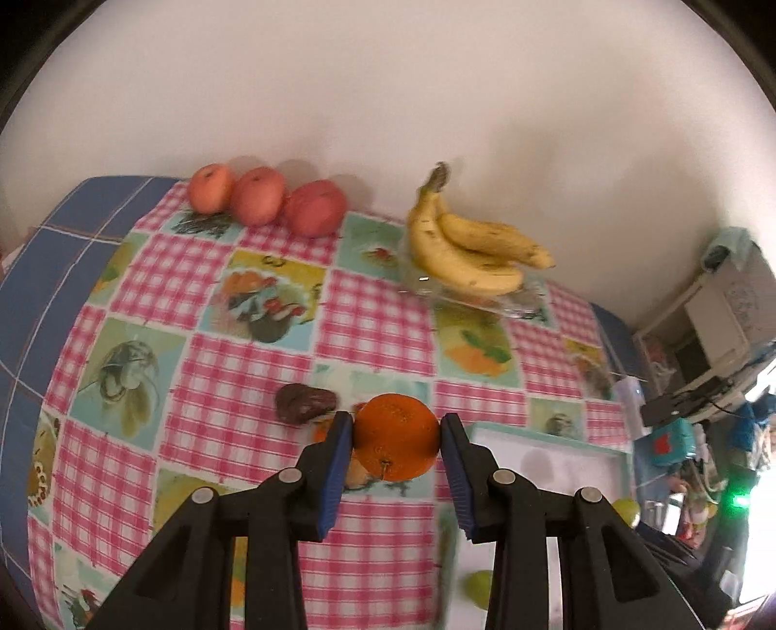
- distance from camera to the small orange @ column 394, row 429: 0.12 m
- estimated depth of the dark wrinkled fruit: 0.23 m
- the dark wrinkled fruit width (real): 0.03 m
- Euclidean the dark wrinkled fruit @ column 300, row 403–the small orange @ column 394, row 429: 0.13 m
